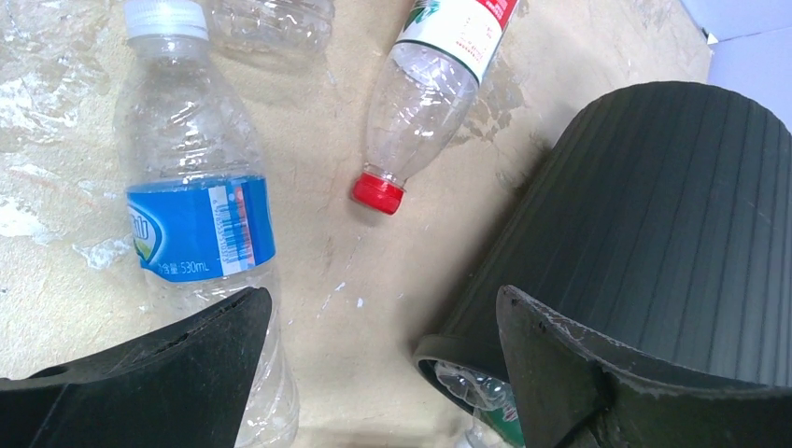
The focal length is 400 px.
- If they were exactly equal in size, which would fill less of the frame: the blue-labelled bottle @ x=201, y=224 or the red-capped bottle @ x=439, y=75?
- the red-capped bottle
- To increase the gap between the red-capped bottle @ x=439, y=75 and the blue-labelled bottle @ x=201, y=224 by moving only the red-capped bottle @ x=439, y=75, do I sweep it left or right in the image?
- right
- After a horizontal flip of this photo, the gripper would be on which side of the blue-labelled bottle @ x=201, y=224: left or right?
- left
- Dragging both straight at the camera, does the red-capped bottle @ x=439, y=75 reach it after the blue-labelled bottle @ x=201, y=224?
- yes
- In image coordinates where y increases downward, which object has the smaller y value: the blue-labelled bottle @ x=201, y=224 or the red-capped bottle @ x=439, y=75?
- the red-capped bottle
